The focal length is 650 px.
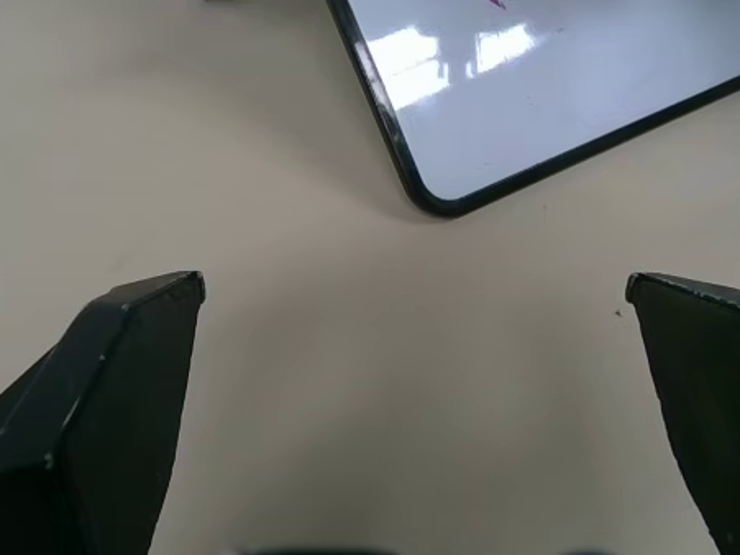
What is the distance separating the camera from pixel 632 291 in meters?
0.106

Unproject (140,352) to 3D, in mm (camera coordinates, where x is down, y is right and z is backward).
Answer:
(9, -27, -75)

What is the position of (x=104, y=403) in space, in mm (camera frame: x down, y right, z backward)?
(13, -27, -66)

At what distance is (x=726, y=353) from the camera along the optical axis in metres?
0.078

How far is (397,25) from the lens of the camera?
177 mm

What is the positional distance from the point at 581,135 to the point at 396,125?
6.0 centimetres

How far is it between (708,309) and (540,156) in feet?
0.371

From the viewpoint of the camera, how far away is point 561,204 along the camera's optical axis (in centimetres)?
19.1

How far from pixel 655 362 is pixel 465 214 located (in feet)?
0.301

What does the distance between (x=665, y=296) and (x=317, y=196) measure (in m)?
0.112

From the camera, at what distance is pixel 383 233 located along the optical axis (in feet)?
0.592

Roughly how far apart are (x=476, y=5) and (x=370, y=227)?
0.239 ft

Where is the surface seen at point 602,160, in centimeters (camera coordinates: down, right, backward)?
(-3.7, 7.3, -20.1)

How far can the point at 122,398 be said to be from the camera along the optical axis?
70mm

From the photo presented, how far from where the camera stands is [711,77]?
0.214 m

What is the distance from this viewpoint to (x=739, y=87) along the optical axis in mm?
220

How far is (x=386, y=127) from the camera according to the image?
0.173 meters
